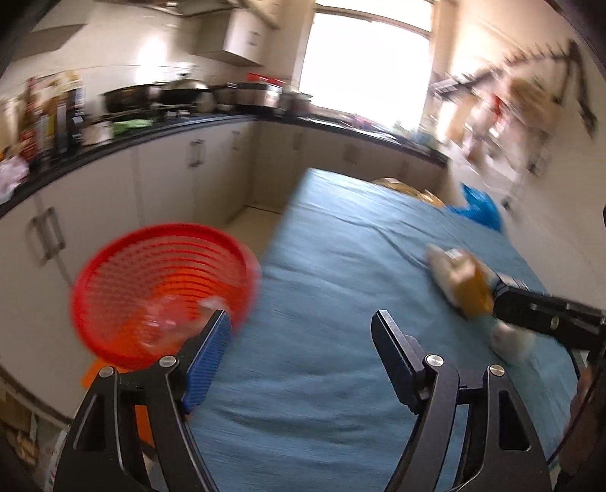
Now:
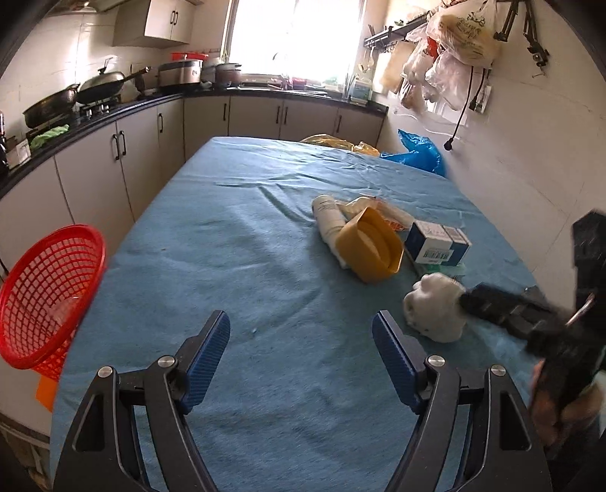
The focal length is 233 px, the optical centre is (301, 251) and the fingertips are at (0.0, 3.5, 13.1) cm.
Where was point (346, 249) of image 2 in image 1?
[461, 292]
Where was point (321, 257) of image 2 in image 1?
[437, 296]
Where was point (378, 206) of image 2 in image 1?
[472, 260]
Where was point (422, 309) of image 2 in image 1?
[507, 339]
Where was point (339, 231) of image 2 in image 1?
[453, 278]
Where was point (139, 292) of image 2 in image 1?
[307, 308]
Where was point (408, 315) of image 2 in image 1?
[494, 344]
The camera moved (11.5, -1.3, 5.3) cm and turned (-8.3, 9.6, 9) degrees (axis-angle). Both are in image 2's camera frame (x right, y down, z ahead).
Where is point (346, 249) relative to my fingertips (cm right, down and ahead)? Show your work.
Match in image 1: (461, 292)
Lens distortion: too large to triangulate
Estimated depth ≈ 21.1 cm
Right of the camera = (x - centre x) · depth / focal length = (346 - 301) · 21.1 / 233 = 4.1 cm
Down from the camera = (y - centre y) · depth / focal length = (249 - 251) · 21.1 / 233 = -0.2 cm
Offset = (right, down, depth) - fingertips = (4.1, -0.2, 21.1) - (0.0, 3.5, 13.1) = (4.1, -3.7, 8.0) cm
Between the fingers? no
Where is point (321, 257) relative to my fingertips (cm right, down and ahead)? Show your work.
Match in image 1: (437, 296)
Lens distortion: too large to triangulate
Estimated depth ≈ 24.3 cm
Right of the camera = (x - centre x) · depth / focal length = (321 - 301) · 24.3 / 233 = 2.1 cm
Down from the camera = (y - centre y) · depth / focal length = (257 - 251) · 24.3 / 233 = 0.6 cm
Offset = (right, down, depth) - fingertips = (2.1, 0.6, 24.3) - (0.0, 3.5, 13.1) = (2.1, -2.9, 11.2) cm
Between the fingers? no
